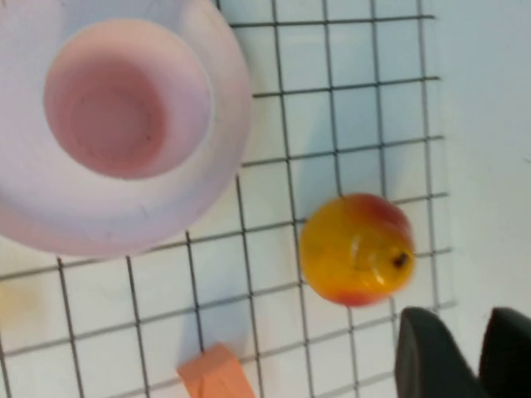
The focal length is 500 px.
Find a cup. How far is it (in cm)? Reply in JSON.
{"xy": [129, 109], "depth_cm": 35.9}
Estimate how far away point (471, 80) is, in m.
0.405
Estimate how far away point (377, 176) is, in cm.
44.7
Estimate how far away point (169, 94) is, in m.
0.366
